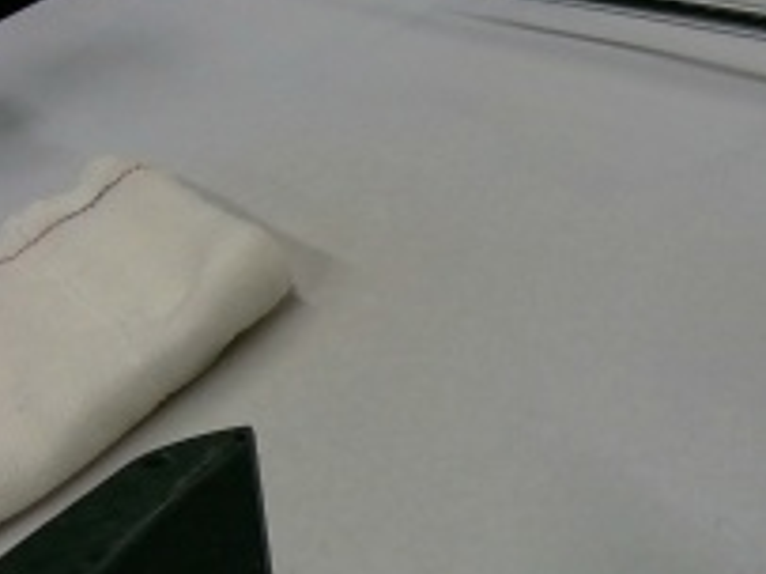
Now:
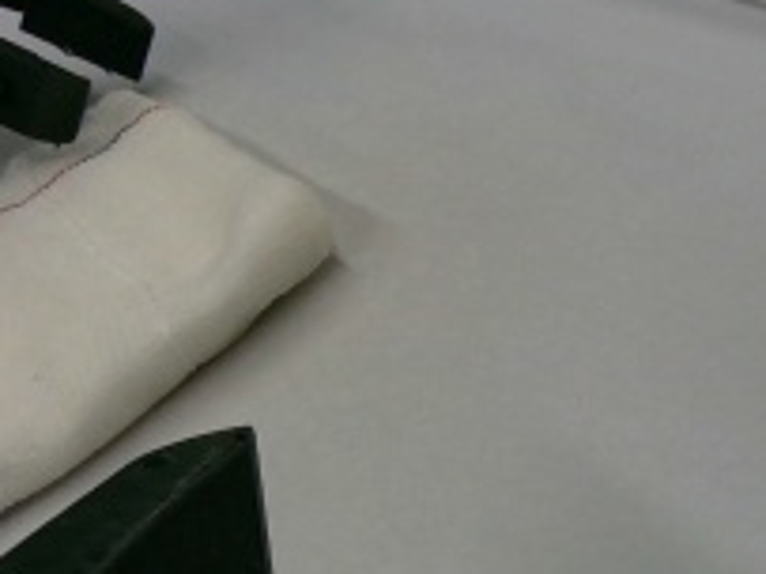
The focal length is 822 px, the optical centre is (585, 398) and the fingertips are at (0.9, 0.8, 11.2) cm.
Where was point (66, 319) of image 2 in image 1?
[48, 356]
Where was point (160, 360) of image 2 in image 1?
[133, 390]
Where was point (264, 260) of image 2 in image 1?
[227, 298]
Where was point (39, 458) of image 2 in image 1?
[23, 480]
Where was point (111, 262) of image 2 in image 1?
[90, 305]
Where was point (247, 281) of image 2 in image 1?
[211, 317]
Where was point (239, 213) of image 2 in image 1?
[204, 258]
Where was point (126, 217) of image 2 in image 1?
[104, 265]
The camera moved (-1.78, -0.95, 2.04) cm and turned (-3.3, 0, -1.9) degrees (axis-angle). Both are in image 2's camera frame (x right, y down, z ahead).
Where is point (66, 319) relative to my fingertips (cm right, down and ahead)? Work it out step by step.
Match in image 1: (48, 356)
Lens distortion: small
Without the rotation = (48, 356) rotated by (3.3, 0, 1.9) degrees = (48, 290)
Shift in y = 290 - 319 = -29 px
Pixels from centre = 290 - 398 = -108 px
Depth = (focal length * move down - pixels from centre * move ahead) / shift = (822 * (-0.95) - (-108) * 2.04) / (-29) = (-780.9 - (-220.32)) / (-29) = -560.58 / (-29) = 19.3 cm
Right of the camera = (x - centre x) * depth / focal length = (66 - 585) * 19.3 / 822 = -12.2 cm
Down from the camera = (y - centre y) * depth / focal length = (319 - 398) * 19.3 / 822 = -1.9 cm
From the fingertips = (right, down, depth) - fingertips = (-12.2, -1.9, 19.3) - (0.9, 0.8, 11.2) = (-13.1, -2.7, 8.1) cm
Between the fingers? no
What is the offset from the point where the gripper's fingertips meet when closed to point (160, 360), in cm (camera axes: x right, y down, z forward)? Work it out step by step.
Match in image 1: (133, 390)
Lens distortion: small
Without the rotation = (133, 390) rotated by (3.3, 0, 1.9) degrees = (133, 328)
Shift in y = 328 - 360 = -32 px
Pixels from centre = 328 - 398 = -70 px
Depth = (focal length * move down - pixels from centre * move ahead) / shift = (822 * (-0.95) - (-70) * 2.04) / (-32) = (-780.9 - (-142.8)) / (-32) = -638.1 / (-32) = 19.9 cm
Right of the camera = (x - centre x) * depth / focal length = (160 - 585) * 19.9 / 822 = -10.3 cm
Down from the camera = (y - centre y) * depth / focal length = (360 - 398) * 19.9 / 822 = -0.9 cm
From the fingertips = (right, down, depth) - fingertips = (-10.3, -0.9, 19.9) - (0.9, 0.8, 11.2) = (-11.2, -1.7, 8.7) cm
Between the fingers? no
